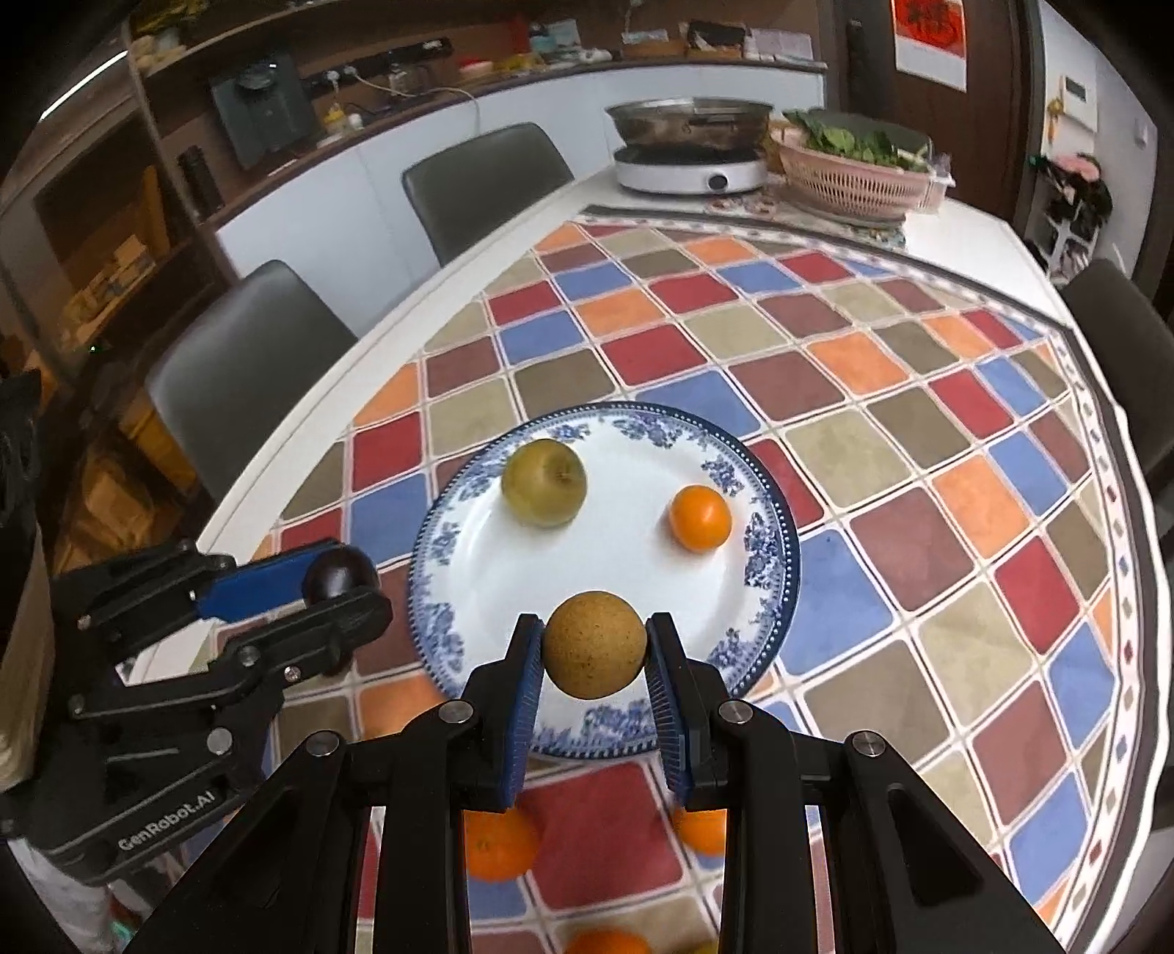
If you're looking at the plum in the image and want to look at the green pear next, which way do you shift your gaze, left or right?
right
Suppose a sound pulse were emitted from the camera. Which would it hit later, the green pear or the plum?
the green pear
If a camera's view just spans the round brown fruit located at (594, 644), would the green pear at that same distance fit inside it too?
no
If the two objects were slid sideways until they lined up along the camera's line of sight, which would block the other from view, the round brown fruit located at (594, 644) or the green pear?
the round brown fruit
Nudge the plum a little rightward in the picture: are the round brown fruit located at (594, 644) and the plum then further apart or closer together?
closer together
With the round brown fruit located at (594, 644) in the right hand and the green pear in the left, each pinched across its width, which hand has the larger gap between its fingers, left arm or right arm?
left arm
